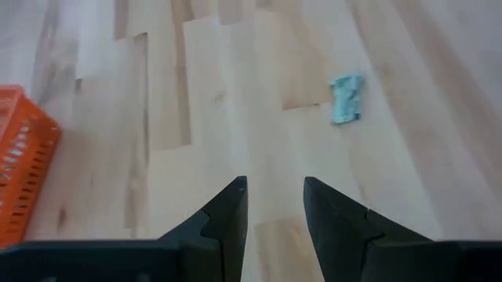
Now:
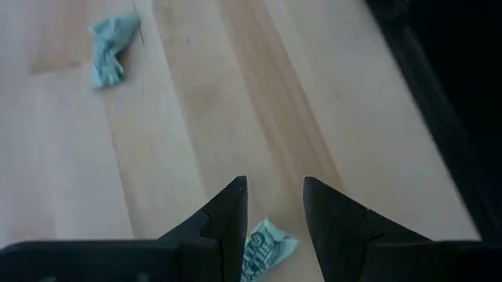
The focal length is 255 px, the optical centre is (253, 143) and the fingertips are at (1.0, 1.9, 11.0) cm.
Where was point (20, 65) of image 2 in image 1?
[275, 101]
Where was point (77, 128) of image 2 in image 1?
[321, 151]
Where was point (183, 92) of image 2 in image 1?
[405, 131]
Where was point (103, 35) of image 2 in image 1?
[347, 87]
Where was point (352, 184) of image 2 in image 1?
out of view
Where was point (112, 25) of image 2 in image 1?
[354, 80]
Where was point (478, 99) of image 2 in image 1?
out of view
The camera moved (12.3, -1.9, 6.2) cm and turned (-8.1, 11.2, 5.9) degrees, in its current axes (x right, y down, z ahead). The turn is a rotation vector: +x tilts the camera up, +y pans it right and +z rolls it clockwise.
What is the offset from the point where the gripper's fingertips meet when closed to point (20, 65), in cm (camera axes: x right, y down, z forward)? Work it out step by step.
In image 1: (275, 101)
Lens distortion: small
With the camera's turn undone = (275, 101) rotated by (8.1, -11.2, -5.9) degrees = (218, 63)
Parallax in x = 218 − 20 = 198 px
Pixels from centre = 218 − 253 = -35 px
Depth = (focal length × move right − pixels from centre × move ahead) ÷ parallax = (255 × 12.3 − (-35) × 6.2) ÷ 198 = (3136.5 − (-217)) ÷ 198 = 3353.5 ÷ 198 = 16.9 cm
Right of the camera ≈ -15.7 cm
Down from the camera ≈ -5.3 cm
Offset = (right, down, depth) − fingertips = (-15.7, -5.3, 16.9) − (1.0, 1.9, 11.0) = (-16.7, -7.2, 5.9) cm
Would the fingertips close on that exact spot? no
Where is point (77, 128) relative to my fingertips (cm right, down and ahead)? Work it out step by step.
In image 1: (321, 151)
Lens distortion: small
With the camera's turn undone = (321, 151) rotated by (8.1, -11.2, -5.9) degrees = (269, 111)
Parallax in x = 269 − 77 = 192 px
Pixels from centre = 269 − 253 = 16 px
Depth = (focal length × move right − pixels from centre × move ahead) ÷ parallax = (255 × 12.3 − 16 × 6.2) ÷ 192 = (3136.5 − 99.2) ÷ 192 = 3037.3 ÷ 192 = 15.8 cm
Right of the camera = (x − centre x) × depth ÷ focal length = (77 − 253) × 15.8 ÷ 255 = -10.9 cm
Down from the camera = (y − centre y) × depth ÷ focal length = (128 − 143) × 15.8 ÷ 255 = -0.9 cm
Offset = (right, down, depth) − fingertips = (-10.9, -0.9, 15.8) − (1.0, 1.9, 11.0) = (-11.9, -2.8, 4.8) cm
Would the fingertips close on that exact spot? no
